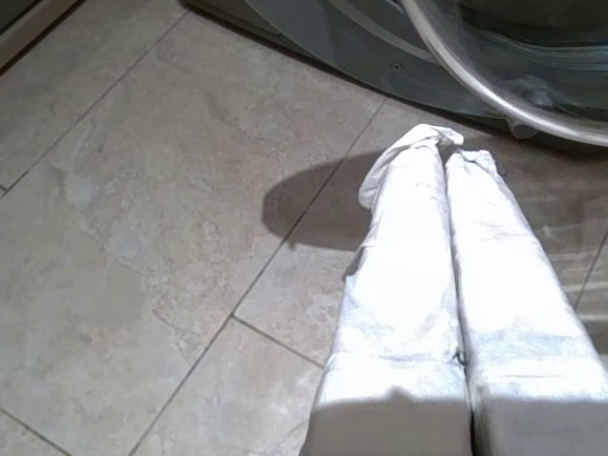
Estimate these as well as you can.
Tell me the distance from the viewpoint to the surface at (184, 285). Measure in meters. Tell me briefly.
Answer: The surface at (184, 285) sits about 0.811 meters away.
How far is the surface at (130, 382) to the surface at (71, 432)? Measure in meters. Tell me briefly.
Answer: ~0.073 meters
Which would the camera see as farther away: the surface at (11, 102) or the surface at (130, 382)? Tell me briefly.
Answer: The surface at (11, 102) is the farther one.
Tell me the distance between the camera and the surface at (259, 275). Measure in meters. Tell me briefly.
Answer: I'd estimate 0.810 meters.
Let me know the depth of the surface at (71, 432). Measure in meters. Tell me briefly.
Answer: 0.742 meters or so.
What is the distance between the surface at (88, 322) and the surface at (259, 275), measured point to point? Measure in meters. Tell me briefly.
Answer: 0.196 meters
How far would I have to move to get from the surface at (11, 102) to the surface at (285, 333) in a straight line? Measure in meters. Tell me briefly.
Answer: About 0.514 meters.
